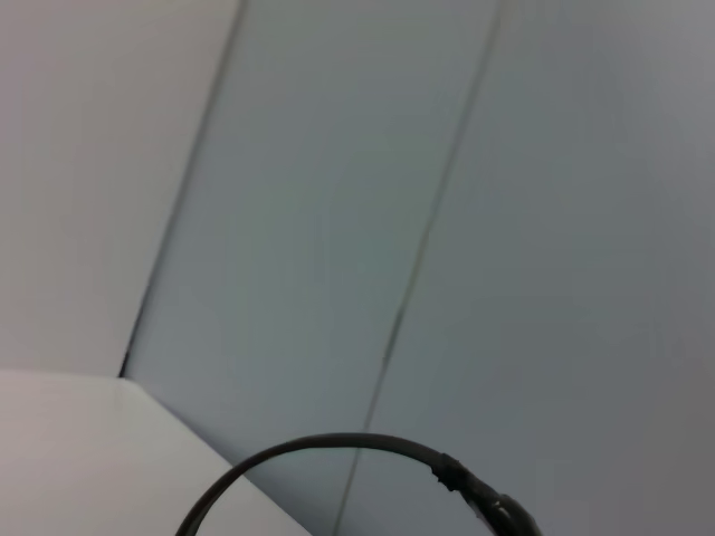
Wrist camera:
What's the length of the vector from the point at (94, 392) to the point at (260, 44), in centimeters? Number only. 43.3
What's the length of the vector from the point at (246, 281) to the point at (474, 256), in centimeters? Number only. 28.6
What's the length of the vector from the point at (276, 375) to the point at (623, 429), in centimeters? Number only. 34.7
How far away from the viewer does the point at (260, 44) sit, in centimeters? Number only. 76.5
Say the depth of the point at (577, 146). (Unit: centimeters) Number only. 48.9
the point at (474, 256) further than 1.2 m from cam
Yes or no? No
